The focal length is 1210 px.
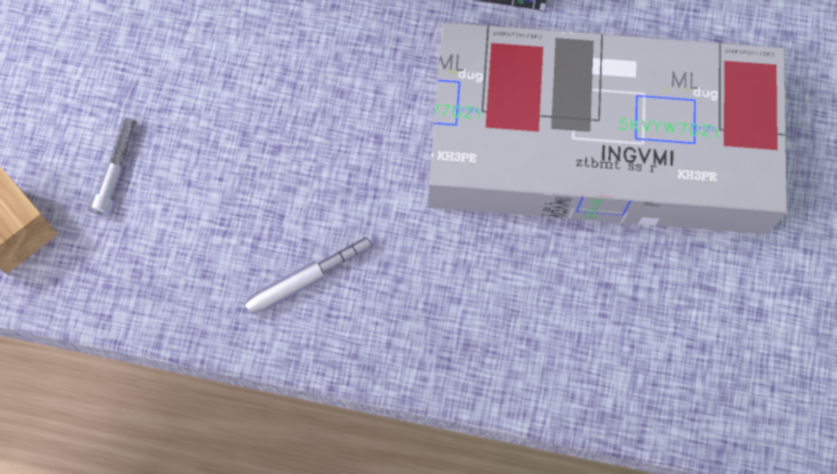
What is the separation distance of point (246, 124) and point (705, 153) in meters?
0.243

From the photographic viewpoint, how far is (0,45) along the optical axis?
0.665m

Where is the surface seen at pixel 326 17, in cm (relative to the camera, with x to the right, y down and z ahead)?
(-5.1, -12.2, 67.2)

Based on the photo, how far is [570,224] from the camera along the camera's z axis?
2.089 feet

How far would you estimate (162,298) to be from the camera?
0.622m

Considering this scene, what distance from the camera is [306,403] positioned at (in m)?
1.336

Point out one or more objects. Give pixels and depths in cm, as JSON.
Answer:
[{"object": "box", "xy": [610, 128], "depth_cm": 61.3}, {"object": "bolt", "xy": [113, 170], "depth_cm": 63.3}]

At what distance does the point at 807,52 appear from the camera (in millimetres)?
669

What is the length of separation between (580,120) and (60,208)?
10.87 inches

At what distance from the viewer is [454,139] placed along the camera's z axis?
611 mm

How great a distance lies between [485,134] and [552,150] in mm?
35

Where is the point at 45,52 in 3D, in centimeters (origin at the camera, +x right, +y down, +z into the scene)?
(-20.5, -10.1, 66.4)

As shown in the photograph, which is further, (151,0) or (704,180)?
(151,0)

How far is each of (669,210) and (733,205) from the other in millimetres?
32

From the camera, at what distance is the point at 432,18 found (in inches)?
26.48

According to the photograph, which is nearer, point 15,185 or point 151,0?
point 15,185

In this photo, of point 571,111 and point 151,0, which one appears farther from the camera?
point 151,0

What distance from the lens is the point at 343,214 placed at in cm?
63.7
